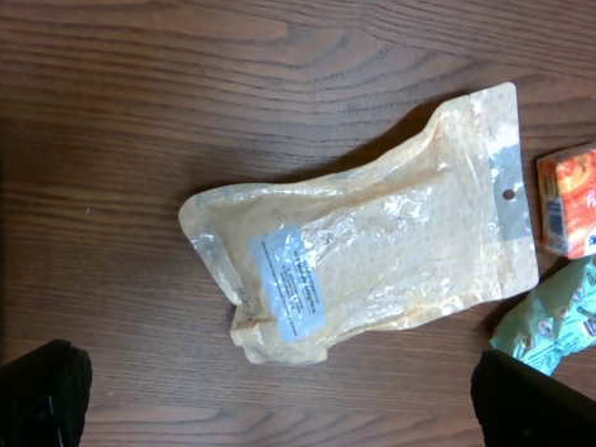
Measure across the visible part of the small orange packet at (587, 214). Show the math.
Physical size ≈ 7.7 cm
Opposite edges: (582, 147), (591, 254)
Apparent size = √((591 − 582)² + (254 − 147)²) = 107 px
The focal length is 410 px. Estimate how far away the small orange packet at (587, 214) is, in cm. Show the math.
Distance = focal length × physical size ÷ apparent size = 410 × 7.7 ÷ 107 = 29.5 cm
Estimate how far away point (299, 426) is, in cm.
33.3
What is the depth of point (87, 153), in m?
0.264
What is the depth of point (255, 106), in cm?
27.0
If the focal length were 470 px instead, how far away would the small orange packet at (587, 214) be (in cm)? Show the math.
Distance = focal length × physical size ÷ apparent size = 470 × 7.7 ÷ 107 = 33.8 cm
